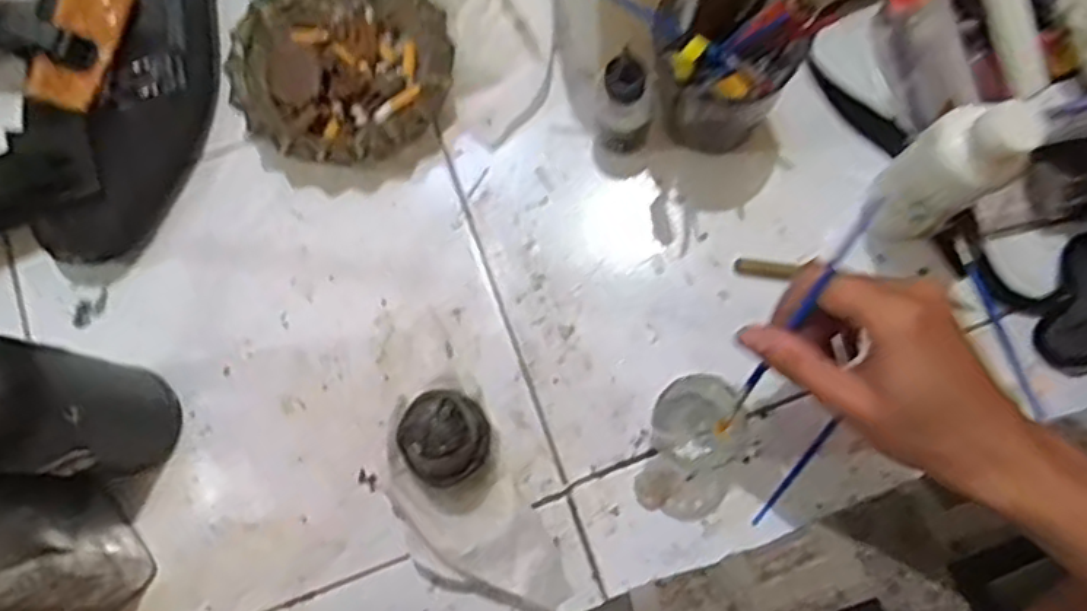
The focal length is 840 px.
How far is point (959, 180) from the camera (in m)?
0.46
